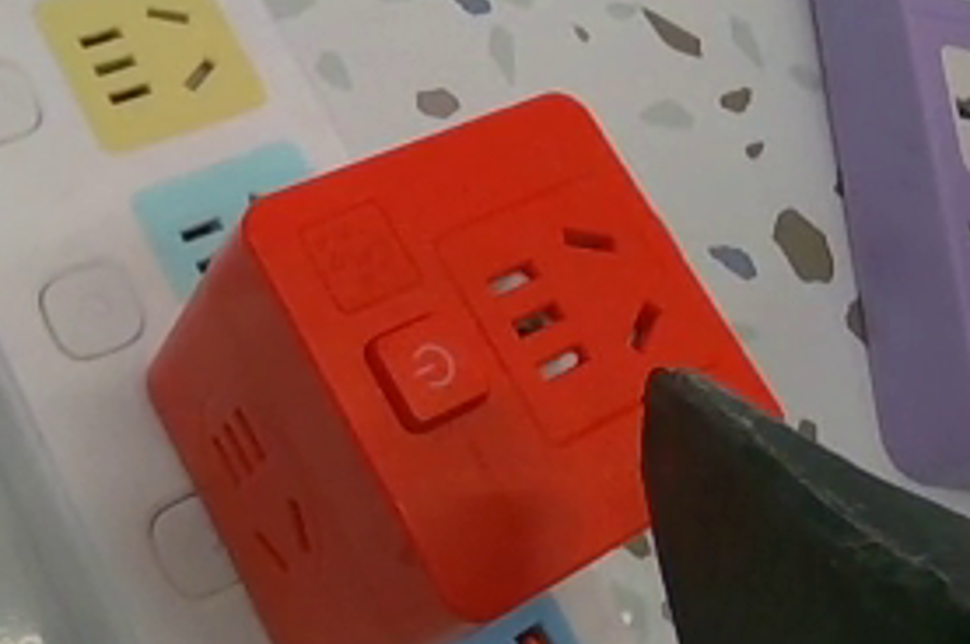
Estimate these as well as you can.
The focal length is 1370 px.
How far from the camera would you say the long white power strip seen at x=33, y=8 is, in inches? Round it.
In camera coordinates, the long white power strip seen at x=33, y=8 has a depth of 10 in.
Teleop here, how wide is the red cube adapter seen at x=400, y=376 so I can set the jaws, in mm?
The red cube adapter seen at x=400, y=376 is roughly 78 mm across.
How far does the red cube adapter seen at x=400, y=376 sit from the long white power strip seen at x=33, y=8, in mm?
The Euclidean distance from the long white power strip seen at x=33, y=8 to the red cube adapter seen at x=400, y=376 measures 116 mm.
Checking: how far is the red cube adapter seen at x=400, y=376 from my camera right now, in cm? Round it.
Relative to the camera, the red cube adapter seen at x=400, y=376 sits at a depth of 17 cm.
